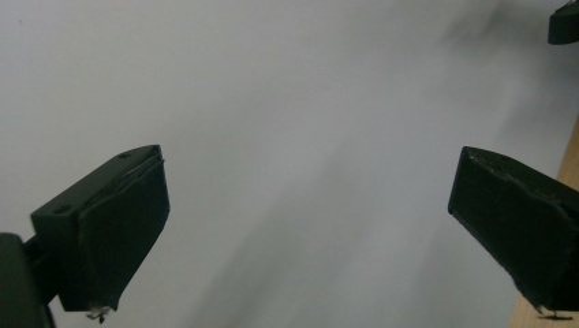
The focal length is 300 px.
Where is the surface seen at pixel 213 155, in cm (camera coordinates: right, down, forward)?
(-4.6, -0.6, 18.0)

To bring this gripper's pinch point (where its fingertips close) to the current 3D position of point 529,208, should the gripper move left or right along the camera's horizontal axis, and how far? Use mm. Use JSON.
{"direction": "right", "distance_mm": 50}

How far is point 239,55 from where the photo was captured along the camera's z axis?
0.728ft

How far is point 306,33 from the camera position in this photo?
237 millimetres

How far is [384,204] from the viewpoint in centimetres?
16.8

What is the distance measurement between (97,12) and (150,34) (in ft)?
0.180

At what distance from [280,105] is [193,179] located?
0.075 metres

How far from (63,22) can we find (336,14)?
22.1cm

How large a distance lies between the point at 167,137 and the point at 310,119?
92 mm

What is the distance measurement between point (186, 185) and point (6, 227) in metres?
0.093

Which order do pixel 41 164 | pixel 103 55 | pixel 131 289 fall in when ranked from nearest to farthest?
pixel 131 289
pixel 41 164
pixel 103 55

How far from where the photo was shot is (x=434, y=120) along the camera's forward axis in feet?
0.652

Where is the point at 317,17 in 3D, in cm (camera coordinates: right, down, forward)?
(2.3, -12.3, 24.7)

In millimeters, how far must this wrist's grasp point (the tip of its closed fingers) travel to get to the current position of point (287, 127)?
86

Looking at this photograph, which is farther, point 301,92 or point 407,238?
point 301,92

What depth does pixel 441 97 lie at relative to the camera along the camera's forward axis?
0.210m

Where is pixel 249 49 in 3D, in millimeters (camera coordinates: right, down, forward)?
(-31, -87, 226)

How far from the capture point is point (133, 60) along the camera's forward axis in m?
0.217

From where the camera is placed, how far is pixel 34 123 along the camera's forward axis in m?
0.187

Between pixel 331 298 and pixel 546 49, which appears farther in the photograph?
pixel 546 49

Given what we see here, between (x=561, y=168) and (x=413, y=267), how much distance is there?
13.3 cm

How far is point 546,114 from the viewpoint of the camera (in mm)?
210

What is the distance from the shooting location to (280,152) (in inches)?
7.18

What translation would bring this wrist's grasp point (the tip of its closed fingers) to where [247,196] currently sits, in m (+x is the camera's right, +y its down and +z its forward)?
(-0.028, 0.023, 0.060)

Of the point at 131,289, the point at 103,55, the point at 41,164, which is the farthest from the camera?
the point at 103,55

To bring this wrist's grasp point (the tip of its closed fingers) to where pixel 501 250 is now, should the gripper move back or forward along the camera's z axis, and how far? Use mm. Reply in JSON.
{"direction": "back", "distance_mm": 34}

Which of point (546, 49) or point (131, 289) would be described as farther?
point (546, 49)
